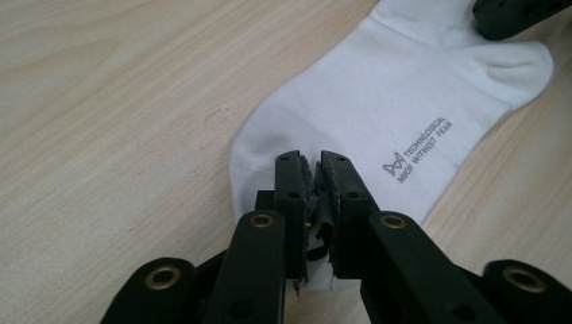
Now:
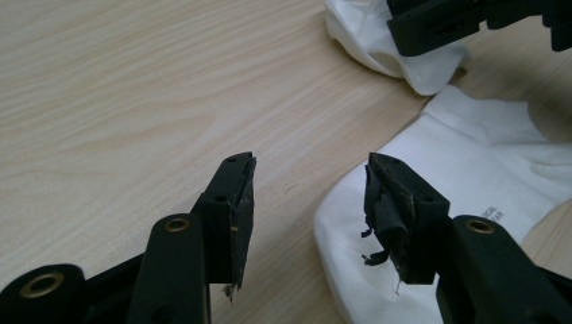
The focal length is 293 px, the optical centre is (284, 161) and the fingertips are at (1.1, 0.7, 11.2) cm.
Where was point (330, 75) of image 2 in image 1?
out of view
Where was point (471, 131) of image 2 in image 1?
[423, 36]
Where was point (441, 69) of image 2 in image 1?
out of view
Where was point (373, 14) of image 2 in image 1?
out of view
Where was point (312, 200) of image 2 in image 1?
[237, 126]
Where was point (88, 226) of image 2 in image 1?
out of view
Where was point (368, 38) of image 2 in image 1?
out of view
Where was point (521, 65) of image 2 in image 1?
out of view
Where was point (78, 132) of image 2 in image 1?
out of view
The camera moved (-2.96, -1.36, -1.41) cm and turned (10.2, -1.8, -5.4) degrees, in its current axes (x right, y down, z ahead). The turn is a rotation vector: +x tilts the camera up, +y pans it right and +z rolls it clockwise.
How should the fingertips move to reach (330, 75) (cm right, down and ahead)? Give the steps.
Same point in image 1: out of view, so can't triangulate
Depth ≈ 19.1 cm
Right of the camera = (x − centre x) × depth ÷ focal length = (330 − 284) × 19.1 ÷ 293 = 3.0 cm
Down from the camera = (y − centre y) × depth ÷ focal length = (75 − 161) × 19.1 ÷ 293 = -5.6 cm
Offset = (right, down, depth) − fingertips = (3.0, -5.6, 19.1) − (1.1, 0.7, 11.2) = (1.9, -6.3, 7.9) cm
Between the fingers? no
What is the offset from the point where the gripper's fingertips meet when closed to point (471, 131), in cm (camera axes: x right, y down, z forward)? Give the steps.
Same point in image 1: (423, 36)
Lens distortion: small
With the camera's turn undone = (423, 36) rotated by (-10.2, 1.8, 5.4) degrees = (435, 106)
Disparity in x = 435 − 471 = -36 px
Pixels from centre = 435 − 284 = 151 px
Depth = (focal length × move right − pixels from centre × move ahead) ÷ disparity = (293 × (-2.96) − 151 × (-1.41)) ÷ (-36) = (-867.28 − (-212.91)) ÷ (-36) = -654.37 ÷ (-36) = 18.2 cm
Right of the camera = (x − centre x) × depth ÷ focal length = (471 − 284) × 18.2 ÷ 293 = 11.6 cm
Down from the camera = (y − centre y) × depth ÷ focal length = (131 − 161) × 18.2 ÷ 293 = -1.9 cm
Offset = (right, down, depth) − fingertips = (11.6, -1.9, 18.2) − (1.1, 0.7, 11.2) = (10.5, -2.6, 7.0) cm
Between the fingers? no
